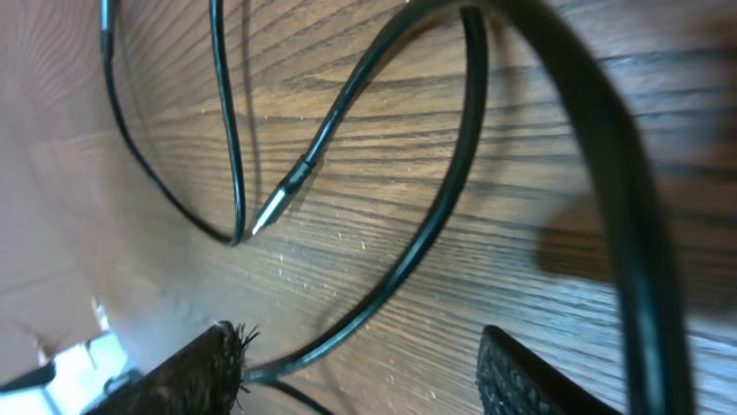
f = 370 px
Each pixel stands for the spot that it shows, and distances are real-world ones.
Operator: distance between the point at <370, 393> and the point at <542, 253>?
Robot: 127mm
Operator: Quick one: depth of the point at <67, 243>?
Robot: 709mm
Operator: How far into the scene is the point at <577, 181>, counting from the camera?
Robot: 92mm
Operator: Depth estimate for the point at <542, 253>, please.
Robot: 104mm
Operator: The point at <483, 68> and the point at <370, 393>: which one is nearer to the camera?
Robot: the point at <483, 68>
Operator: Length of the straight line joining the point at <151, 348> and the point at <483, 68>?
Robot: 594mm
